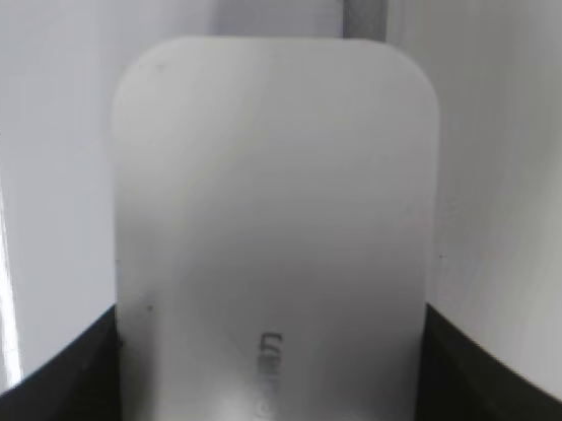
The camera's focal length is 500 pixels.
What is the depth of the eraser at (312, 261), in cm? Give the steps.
True span ≈ 6.0 cm
Endpoints: (118, 261), (426, 261)
Span in the image = 426 - 118 = 308 px
Depth = focal length * true span / span in the image = 500 * 6.0 / 308 = 9.7 cm
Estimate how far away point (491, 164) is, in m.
0.172
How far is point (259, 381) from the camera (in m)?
0.102
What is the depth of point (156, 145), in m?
0.093
